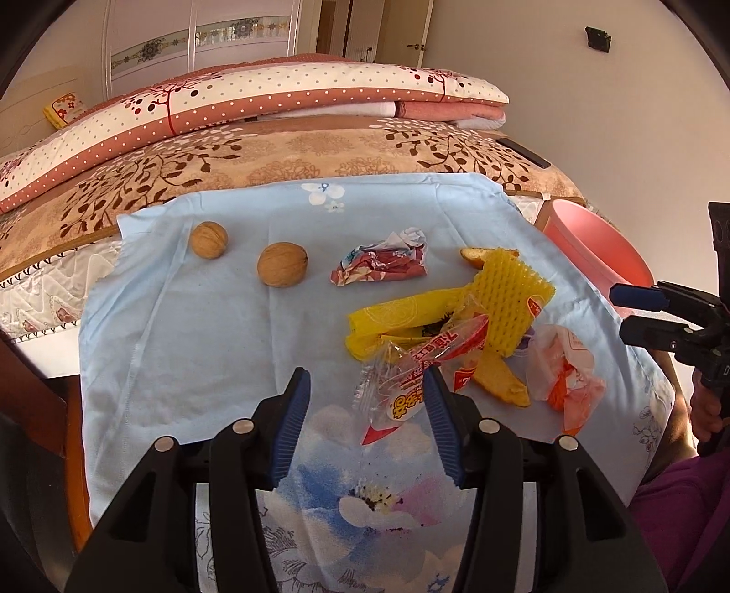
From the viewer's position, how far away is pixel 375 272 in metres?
0.22

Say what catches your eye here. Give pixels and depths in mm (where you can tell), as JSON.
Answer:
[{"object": "light blue floral cloth", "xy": [191, 346], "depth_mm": 163}, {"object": "yellow foam fruit net", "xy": [507, 301]}, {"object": "orange-and-white plastic bag", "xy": [566, 379], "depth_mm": 148}, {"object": "crumpled red-and-white wrapper", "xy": [383, 264], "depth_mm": 220}, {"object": "clear red-printed snack wrapper", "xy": [401, 388]}]

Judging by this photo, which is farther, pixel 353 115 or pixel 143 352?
pixel 353 115

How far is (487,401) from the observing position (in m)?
0.17

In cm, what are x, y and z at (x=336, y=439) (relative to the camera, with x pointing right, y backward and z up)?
(-1.6, -14.1, -7.7)

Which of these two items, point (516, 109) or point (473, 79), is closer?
point (473, 79)

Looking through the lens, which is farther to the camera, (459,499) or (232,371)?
(232,371)

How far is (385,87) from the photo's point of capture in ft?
1.58

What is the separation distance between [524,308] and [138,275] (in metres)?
0.30

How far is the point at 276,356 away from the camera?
0.562ft

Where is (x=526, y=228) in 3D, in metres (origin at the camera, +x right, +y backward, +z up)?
(0.217, -0.328, 0.098)

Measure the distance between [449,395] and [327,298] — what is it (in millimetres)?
136

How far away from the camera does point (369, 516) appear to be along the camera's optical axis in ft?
0.37

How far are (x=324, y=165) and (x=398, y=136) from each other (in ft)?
0.62

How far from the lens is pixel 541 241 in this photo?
1.026 feet

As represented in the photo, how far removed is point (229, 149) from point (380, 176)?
0.839 ft

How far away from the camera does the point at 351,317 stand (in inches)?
6.83

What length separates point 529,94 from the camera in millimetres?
1153
